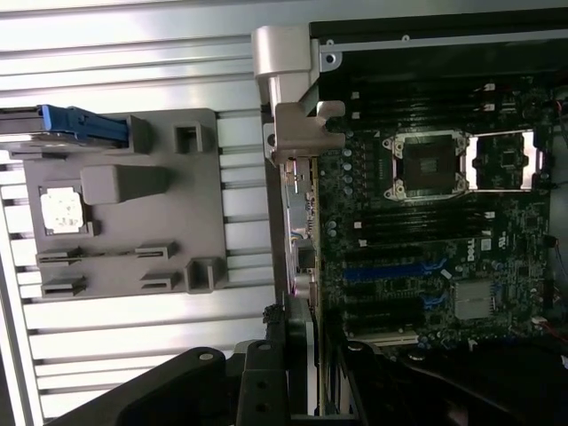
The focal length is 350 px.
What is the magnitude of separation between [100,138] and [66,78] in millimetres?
143

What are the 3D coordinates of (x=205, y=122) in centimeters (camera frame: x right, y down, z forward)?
(-8.6, -10.6, 38.6)

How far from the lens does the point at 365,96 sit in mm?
371

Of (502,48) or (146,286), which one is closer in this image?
(502,48)

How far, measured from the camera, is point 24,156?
350 millimetres

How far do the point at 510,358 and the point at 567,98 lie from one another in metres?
0.301

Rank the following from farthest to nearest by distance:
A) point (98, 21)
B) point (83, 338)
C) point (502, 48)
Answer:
point (83, 338)
point (98, 21)
point (502, 48)

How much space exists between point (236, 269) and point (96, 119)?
0.216m

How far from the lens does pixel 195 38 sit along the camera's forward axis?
37.7 cm

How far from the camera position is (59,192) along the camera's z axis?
0.378m

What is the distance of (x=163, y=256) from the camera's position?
38.3 centimetres

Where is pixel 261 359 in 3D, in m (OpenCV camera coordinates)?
(-0.006, 0.042, 0.103)

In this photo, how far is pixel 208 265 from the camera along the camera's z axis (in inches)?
15.05

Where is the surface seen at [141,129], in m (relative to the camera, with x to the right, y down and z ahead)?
(-0.150, -0.094, 0.369)

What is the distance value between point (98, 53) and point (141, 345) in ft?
1.115

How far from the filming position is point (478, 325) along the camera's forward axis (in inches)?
16.32

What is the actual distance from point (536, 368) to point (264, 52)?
0.411 m

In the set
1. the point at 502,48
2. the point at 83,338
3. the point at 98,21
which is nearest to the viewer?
the point at 502,48

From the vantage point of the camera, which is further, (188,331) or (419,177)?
(188,331)

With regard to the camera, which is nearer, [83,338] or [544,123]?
[544,123]

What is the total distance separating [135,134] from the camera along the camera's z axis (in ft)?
1.164

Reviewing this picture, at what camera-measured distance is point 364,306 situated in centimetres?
40.8

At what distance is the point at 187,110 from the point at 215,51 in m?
0.070
